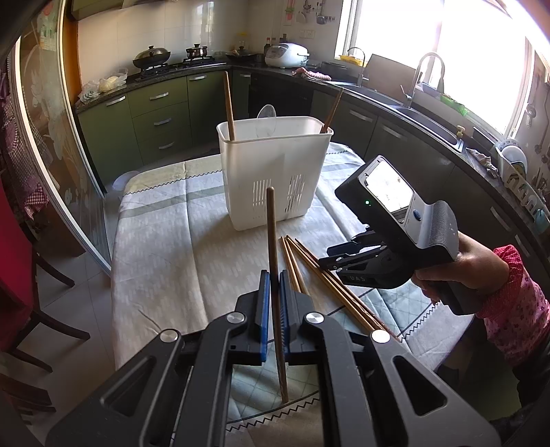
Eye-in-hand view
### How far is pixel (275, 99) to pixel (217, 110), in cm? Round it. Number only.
65

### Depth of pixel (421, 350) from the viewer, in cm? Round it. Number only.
21

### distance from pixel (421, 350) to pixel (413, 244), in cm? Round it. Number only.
21

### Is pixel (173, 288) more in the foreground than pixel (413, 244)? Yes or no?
no

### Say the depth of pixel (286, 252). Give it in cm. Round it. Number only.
31

